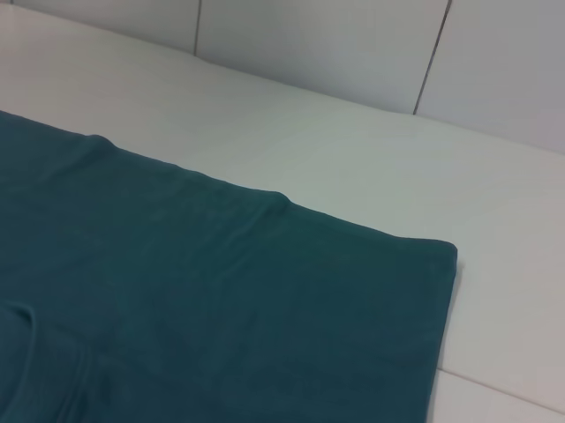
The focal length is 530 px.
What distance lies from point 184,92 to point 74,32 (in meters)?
0.330

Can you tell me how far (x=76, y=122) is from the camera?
59.1 centimetres

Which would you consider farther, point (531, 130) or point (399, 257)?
point (531, 130)

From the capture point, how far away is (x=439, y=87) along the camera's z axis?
2.860ft

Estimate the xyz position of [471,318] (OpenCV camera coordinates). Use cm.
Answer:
(13.6, 7.7, 39.9)

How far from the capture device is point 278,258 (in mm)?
418

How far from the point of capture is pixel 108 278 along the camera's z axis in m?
0.352

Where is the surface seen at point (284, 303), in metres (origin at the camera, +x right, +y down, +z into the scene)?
(-0.002, 0.061, 0.367)

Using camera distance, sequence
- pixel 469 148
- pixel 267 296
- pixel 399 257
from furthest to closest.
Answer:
pixel 469 148, pixel 399 257, pixel 267 296

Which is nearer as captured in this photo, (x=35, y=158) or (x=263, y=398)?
(x=263, y=398)

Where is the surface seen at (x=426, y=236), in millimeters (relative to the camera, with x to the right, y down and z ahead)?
(132, 21, 511)

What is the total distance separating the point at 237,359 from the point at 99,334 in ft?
0.257

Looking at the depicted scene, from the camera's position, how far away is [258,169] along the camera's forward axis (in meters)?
0.578

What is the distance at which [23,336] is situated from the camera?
0.289 metres

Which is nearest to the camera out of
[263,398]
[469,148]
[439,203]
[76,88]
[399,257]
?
[263,398]

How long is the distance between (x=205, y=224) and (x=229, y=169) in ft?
0.426

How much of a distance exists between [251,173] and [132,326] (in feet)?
0.910

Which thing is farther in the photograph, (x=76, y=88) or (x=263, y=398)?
(x=76, y=88)

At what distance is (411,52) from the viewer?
0.860 meters

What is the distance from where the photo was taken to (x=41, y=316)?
1.004 feet

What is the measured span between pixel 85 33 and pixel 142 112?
16.22 inches

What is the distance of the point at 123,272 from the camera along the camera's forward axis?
14.21 inches

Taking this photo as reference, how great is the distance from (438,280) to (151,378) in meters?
0.249
